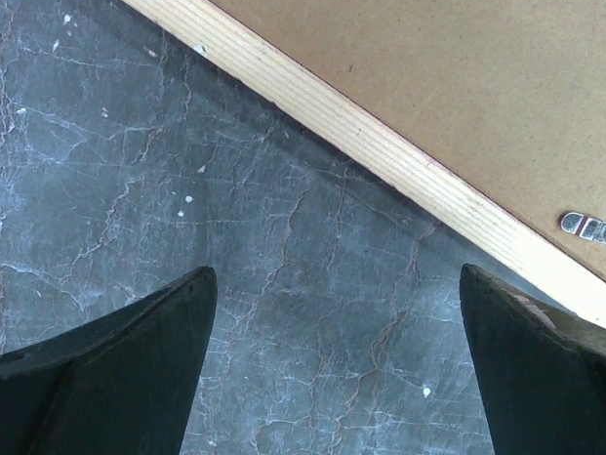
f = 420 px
From the tips of the fingers, how far forward along the approach axis is the small metal clip in metres?

0.014 m.

teleop check: sideways distance from claw to the small metal clip in metres?

0.089 m right.

